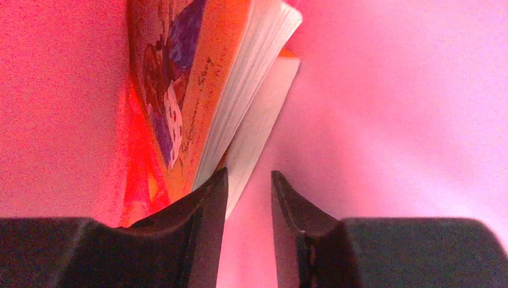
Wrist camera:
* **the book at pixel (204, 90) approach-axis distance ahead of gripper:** 15 mm
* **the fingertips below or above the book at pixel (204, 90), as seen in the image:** below
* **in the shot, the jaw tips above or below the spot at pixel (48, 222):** above
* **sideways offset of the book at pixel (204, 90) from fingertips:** 20 mm left
